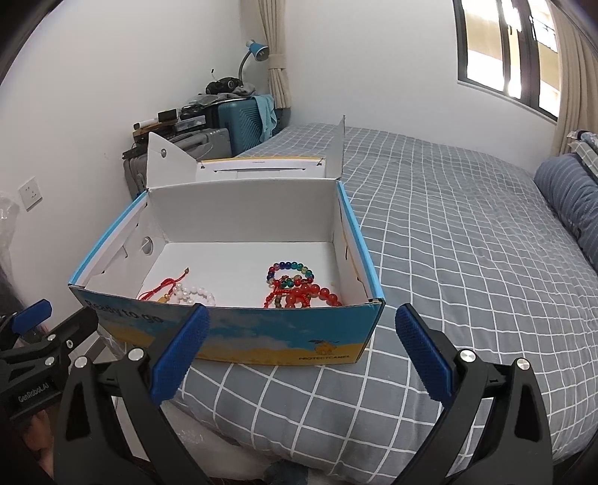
Prompt: Seen from the camera, which is farther off, point (247,80) or point (451,208)?
Response: point (247,80)

Prompt: Is point (140,131) out past 300 mm from the camera?
Response: yes

Prompt: how far apart point (451,208) and point (312,398)
Response: 594 mm

Prompt: What depth does the camera see point (431,211) at?
Response: 528 mm

Prompt: Range to point (293,210)?
Response: 368 mm

Prompt: Compared with point (270,284), is point (312,398) closer to the camera?
Response: yes

Prompt: Point (293,210) from point (247,80), distance?
Response: 1272 mm

